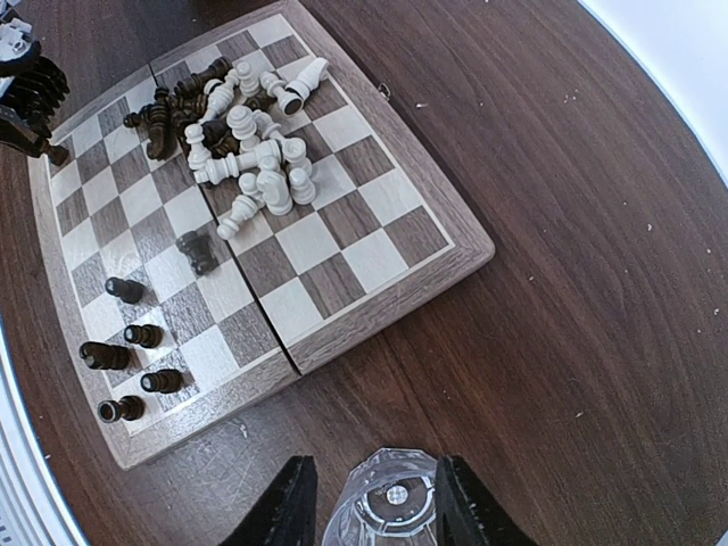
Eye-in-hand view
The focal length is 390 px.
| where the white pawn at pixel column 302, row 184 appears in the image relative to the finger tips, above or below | above |
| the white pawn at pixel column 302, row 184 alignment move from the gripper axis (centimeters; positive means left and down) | +4.1, -4.5 |
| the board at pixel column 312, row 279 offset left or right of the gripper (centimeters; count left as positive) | +3.6 |
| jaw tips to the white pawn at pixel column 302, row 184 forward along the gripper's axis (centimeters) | 15.5 |
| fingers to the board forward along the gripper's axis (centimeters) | 14.3 |
